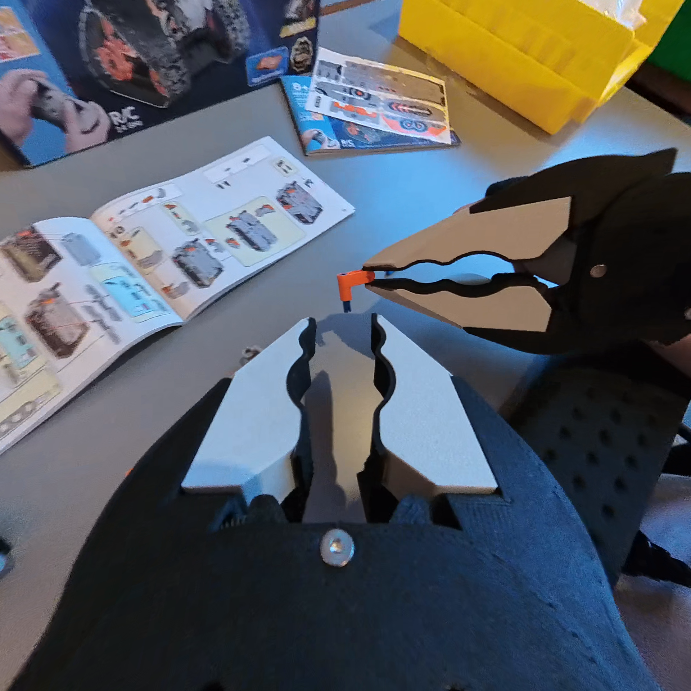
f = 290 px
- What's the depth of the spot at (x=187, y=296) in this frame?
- Looks like 21.5 centimetres.
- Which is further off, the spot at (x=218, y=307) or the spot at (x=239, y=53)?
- The spot at (x=239, y=53) lies farther out.
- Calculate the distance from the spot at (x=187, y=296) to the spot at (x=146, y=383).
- Best guess: 6.7 centimetres.
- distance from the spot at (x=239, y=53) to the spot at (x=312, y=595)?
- Looks like 41.8 centimetres.
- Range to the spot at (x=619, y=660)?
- Approximately 4.1 centimetres.
